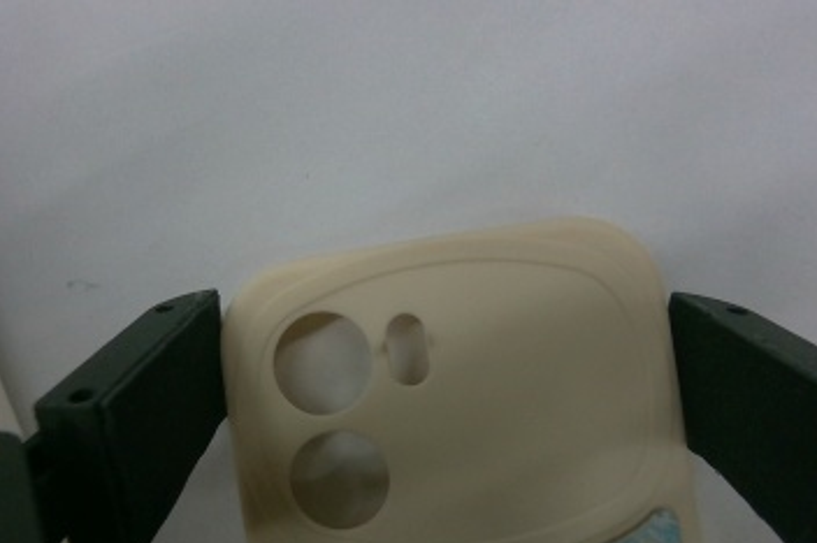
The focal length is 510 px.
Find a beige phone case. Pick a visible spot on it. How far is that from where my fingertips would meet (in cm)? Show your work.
Where the fingertips would meet: at (441, 312), depth: about 11.4 cm
Beige phone case: at (451, 370), depth: about 8.1 cm
Forward = object depth - fingertip depth = 8.1 - 11.4 = -3.3 cm
Right of the fingertips: about -0.1 cm
Down from the fingertips: about 0.7 cm
Straight-line distance = sqrt(forward^2 + right^2 + down^2) = sqrt((-3.3)^2 + (-0.1)^2 + 0.7^2) = 3.4 cm
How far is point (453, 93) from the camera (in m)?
0.103
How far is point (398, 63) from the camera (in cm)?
10.3
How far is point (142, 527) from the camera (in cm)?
6.2
